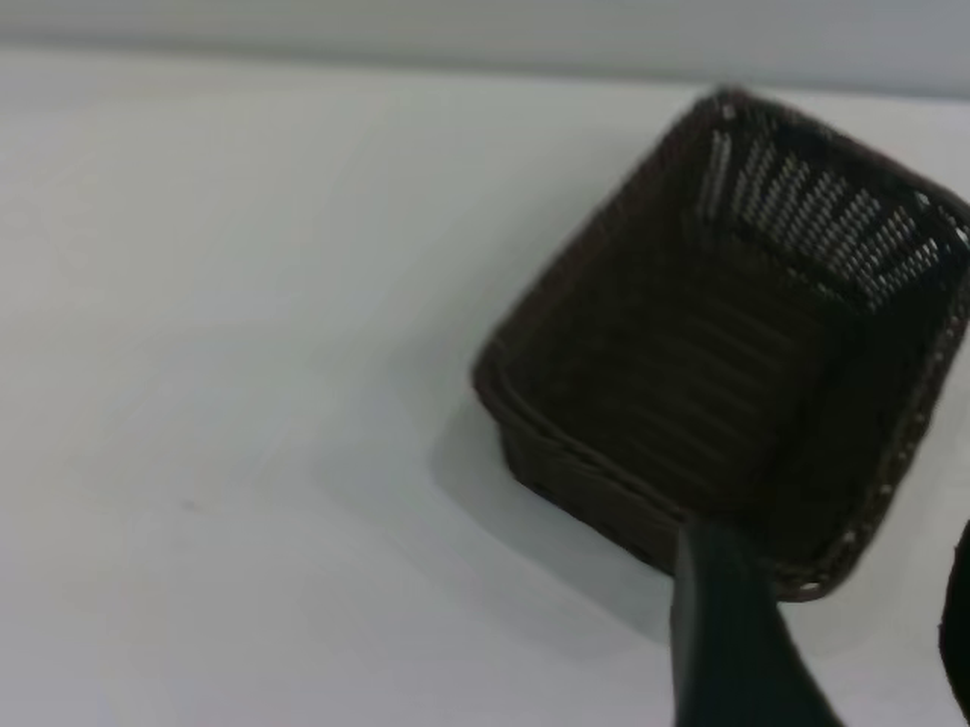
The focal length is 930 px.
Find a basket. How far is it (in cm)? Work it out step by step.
Pixel: (732, 352)
Edge pixels: (622, 545), (843, 136)
Apparent size = √((843 − 622)² + (545 − 136)²) = 465 px
Physical size ≈ 26.9 cm
Depth = focal length × physical size ÷ apparent size = 930 × 26.9 ÷ 465 = 53.8 cm
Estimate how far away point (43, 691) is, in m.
0.427
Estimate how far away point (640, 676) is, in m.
0.470
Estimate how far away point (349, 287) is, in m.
0.572
